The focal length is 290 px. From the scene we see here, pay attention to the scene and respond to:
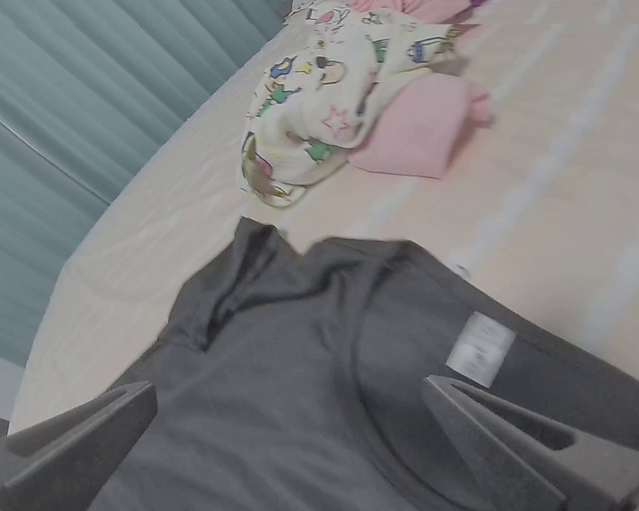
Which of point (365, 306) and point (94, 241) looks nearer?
point (365, 306)

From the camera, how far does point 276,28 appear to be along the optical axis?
4.134ft

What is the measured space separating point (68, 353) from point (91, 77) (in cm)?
126.6

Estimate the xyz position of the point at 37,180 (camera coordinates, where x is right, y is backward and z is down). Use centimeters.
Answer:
(-142.9, -105.1, -37.5)

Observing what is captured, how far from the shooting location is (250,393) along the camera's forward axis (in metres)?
0.192

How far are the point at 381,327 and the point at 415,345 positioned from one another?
0.023 meters

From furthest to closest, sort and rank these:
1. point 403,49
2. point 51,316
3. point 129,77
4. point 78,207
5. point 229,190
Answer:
point 78,207 > point 129,77 > point 51,316 > point 229,190 > point 403,49

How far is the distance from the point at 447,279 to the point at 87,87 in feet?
5.251

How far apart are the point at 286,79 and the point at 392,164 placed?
0.163 metres

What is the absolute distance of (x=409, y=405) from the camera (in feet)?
0.466

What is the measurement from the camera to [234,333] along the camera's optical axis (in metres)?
0.231

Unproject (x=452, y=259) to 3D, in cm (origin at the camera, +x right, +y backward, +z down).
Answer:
(8.1, -17.3, 0.3)

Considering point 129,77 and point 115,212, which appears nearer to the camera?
point 115,212

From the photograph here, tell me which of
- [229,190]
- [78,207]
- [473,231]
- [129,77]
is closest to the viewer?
[473,231]

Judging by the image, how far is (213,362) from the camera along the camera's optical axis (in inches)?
8.91

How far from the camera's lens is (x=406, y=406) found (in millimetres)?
142

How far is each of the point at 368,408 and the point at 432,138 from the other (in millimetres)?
184

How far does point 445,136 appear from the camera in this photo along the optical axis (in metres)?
0.196

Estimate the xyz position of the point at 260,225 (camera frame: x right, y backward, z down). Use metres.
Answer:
(-0.051, -0.249, -0.026)

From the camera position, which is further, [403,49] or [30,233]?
[30,233]

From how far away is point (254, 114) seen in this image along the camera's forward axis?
0.321m

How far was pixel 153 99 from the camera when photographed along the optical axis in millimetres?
1161

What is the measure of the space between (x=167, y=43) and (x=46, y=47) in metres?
0.585
